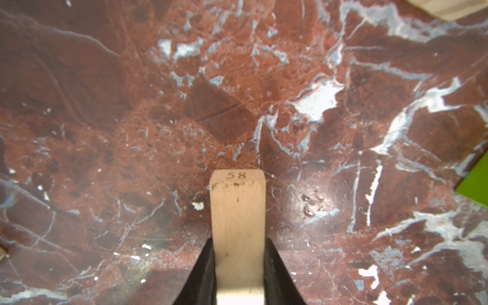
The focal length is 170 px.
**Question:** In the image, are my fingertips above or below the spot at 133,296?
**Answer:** Above

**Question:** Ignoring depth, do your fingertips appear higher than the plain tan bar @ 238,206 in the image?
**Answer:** No

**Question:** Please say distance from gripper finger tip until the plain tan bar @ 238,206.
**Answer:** Around 33 mm

